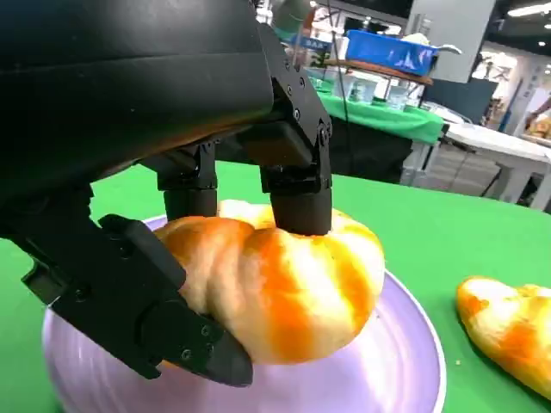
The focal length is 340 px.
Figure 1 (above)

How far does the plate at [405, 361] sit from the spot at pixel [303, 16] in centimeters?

143.1 centimetres

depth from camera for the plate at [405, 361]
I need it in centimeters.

17.3 centimetres

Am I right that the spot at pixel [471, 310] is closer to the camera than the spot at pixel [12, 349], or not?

no

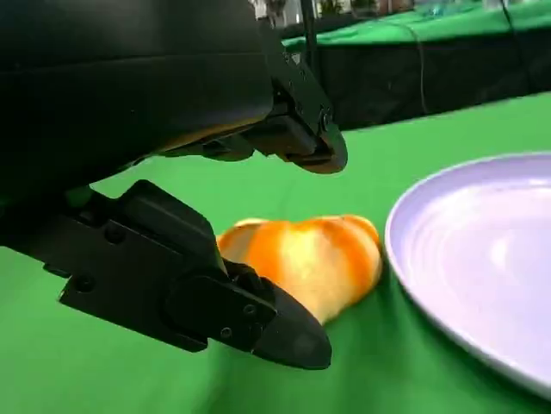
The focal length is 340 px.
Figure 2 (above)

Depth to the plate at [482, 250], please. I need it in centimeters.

19.5 centimetres

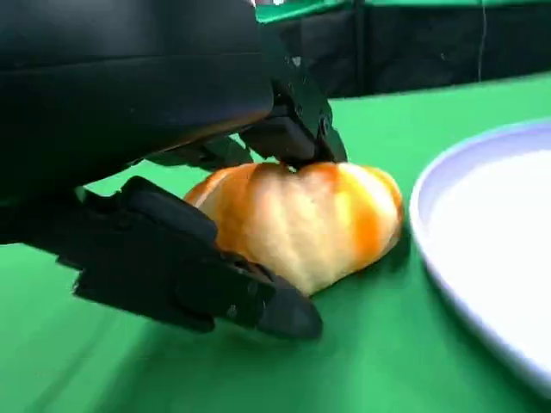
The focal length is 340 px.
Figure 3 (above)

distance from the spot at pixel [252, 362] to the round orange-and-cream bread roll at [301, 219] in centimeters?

5.2 centimetres

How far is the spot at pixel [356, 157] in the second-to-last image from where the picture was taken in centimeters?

37.5 centimetres

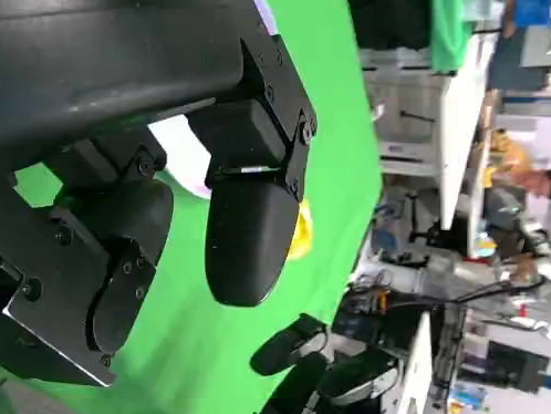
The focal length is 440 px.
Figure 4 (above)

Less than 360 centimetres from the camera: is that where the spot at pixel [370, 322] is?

yes

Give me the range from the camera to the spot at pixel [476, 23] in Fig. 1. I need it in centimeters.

102.1 centimetres

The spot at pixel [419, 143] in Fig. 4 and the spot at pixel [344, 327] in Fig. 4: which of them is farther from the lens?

the spot at pixel [344, 327] in Fig. 4

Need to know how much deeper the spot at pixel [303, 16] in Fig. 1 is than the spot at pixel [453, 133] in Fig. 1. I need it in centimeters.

43.1 centimetres

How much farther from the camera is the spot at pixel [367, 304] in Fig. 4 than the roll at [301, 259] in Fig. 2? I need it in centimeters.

247.6 centimetres

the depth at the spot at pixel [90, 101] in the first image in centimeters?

5.5 centimetres

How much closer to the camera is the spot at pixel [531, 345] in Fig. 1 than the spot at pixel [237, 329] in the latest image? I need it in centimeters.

29.5 centimetres

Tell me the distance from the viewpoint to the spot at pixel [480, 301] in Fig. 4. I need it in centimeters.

255.5 centimetres

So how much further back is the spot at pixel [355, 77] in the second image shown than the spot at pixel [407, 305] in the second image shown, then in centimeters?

58.1 centimetres

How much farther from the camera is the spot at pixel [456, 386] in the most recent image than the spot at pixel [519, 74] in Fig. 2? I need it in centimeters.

217.7 centimetres

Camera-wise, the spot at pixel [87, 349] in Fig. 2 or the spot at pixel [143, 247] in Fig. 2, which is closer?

the spot at pixel [143, 247] in Fig. 2

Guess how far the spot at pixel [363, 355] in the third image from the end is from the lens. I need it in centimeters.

15.5 centimetres

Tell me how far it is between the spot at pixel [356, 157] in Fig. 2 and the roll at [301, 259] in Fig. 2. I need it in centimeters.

24.8 centimetres

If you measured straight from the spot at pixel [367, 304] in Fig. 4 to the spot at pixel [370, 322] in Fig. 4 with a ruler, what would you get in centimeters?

18.4 centimetres

